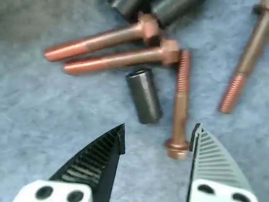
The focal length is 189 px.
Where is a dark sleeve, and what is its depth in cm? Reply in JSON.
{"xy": [145, 96], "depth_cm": 11.8}
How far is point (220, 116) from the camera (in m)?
0.135
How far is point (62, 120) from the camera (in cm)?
14.1
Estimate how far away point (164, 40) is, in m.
0.110
